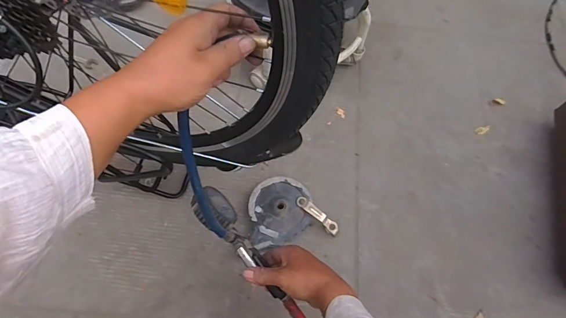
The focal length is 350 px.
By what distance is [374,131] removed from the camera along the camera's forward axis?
817mm

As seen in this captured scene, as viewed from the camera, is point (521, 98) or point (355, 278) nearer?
point (355, 278)

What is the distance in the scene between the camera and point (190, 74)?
28.7cm

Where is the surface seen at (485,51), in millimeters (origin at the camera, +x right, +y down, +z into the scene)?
(527, -280, 921)

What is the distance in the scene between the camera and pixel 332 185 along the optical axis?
759 mm

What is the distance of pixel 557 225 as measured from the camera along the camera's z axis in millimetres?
711

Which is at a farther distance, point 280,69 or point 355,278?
point 355,278

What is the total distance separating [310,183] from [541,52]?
73.1 cm

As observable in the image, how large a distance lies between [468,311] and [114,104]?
707mm

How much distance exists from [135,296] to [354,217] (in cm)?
44.6

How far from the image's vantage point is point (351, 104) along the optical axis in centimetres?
84.8

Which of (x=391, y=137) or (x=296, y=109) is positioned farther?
(x=391, y=137)

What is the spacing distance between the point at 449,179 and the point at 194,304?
587 mm

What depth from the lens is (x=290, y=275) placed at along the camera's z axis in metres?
0.457

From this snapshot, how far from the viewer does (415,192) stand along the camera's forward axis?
2.495ft

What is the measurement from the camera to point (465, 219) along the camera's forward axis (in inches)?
28.57

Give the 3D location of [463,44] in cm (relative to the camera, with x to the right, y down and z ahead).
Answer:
(47.5, -29.9, 93.1)

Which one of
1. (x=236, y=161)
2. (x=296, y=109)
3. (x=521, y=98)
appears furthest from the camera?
(x=521, y=98)

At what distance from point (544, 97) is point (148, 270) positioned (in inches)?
38.75

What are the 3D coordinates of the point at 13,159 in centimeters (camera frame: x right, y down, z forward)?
(-17.4, 0.0, 22.9)

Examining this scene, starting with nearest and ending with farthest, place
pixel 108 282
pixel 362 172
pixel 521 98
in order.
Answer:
pixel 108 282, pixel 362 172, pixel 521 98

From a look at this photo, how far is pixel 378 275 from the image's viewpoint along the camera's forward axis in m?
0.690

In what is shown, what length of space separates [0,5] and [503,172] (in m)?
0.879
